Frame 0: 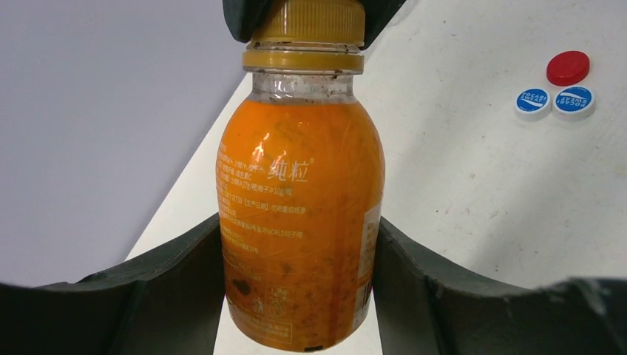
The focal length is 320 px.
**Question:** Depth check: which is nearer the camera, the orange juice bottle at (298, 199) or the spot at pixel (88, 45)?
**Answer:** orange juice bottle at (298, 199)

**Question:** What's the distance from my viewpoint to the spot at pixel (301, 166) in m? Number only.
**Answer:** 0.091

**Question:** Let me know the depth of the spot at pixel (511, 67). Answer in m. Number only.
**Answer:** 0.336

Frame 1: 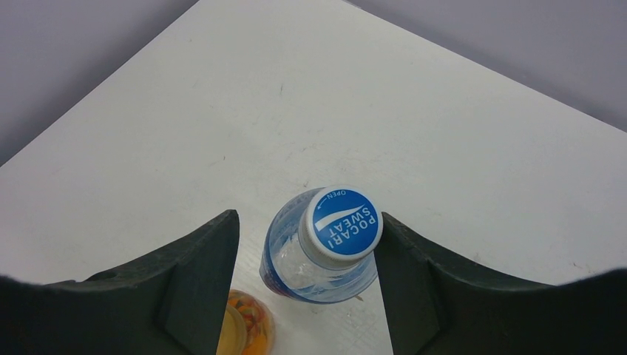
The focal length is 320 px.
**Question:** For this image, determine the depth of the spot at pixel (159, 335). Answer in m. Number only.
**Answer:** 0.071

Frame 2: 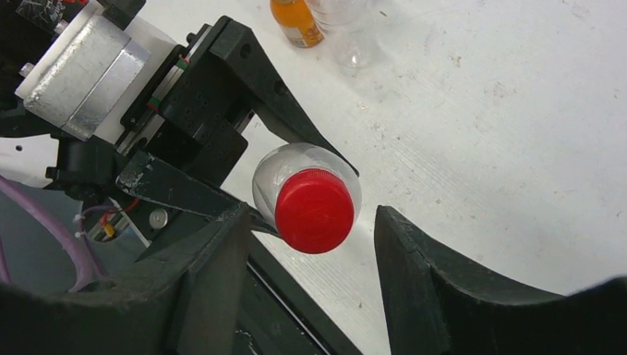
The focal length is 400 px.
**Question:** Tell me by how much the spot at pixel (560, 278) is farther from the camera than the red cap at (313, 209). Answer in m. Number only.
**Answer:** 0.282

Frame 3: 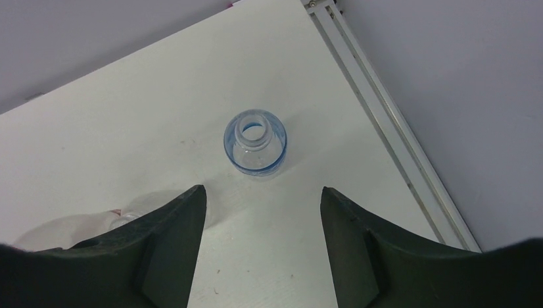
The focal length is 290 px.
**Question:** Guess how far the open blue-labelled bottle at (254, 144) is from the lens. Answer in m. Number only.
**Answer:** 0.246

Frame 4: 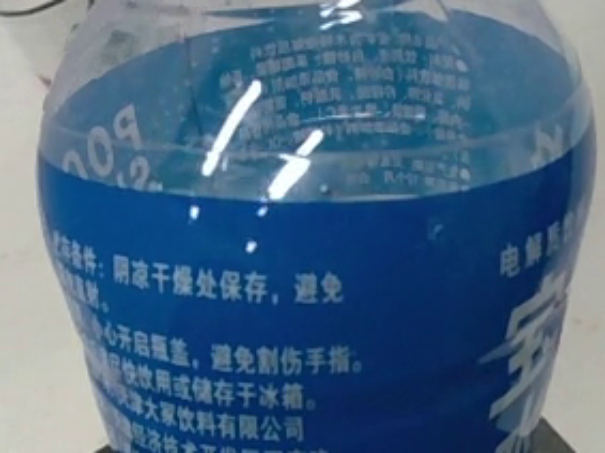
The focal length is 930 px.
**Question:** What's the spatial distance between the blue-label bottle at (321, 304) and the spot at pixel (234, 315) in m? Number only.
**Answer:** 0.007

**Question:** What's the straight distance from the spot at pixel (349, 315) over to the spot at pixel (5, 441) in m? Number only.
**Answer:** 0.369

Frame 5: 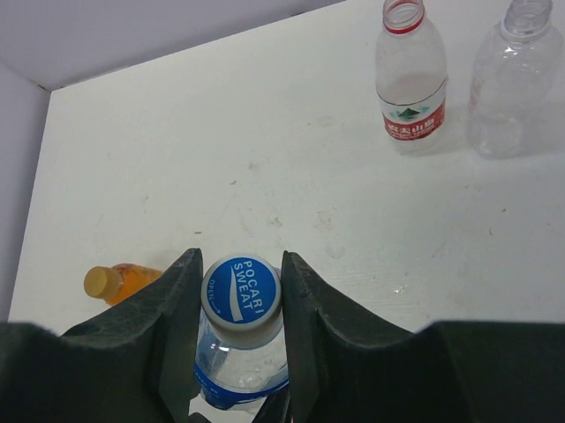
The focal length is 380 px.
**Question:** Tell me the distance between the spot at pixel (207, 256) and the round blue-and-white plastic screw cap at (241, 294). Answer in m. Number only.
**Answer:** 0.432

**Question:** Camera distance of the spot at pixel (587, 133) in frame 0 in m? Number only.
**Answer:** 0.276

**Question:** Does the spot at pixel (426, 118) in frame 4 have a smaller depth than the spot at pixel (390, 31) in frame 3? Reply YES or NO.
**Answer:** YES

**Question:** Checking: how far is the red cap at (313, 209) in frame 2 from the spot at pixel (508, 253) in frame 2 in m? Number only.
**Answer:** 0.381

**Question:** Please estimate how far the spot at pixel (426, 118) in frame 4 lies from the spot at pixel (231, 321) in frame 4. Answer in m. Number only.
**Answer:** 0.023

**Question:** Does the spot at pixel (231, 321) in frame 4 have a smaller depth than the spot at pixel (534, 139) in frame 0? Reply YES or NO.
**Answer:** YES

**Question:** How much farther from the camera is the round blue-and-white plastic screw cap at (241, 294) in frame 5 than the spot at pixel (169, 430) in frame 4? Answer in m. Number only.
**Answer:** 0.056

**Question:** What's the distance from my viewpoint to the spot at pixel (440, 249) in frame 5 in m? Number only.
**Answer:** 0.459

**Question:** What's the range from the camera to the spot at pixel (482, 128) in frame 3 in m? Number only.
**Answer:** 0.359

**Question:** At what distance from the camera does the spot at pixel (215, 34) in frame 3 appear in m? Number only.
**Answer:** 0.461

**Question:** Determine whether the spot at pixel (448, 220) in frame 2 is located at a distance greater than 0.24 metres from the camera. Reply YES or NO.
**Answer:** YES

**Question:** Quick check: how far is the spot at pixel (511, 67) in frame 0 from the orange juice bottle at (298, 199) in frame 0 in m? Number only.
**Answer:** 0.350

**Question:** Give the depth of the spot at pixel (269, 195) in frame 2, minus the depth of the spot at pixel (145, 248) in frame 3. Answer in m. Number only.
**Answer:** 0.138

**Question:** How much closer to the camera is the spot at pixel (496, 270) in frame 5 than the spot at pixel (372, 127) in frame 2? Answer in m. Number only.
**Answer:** 0.093

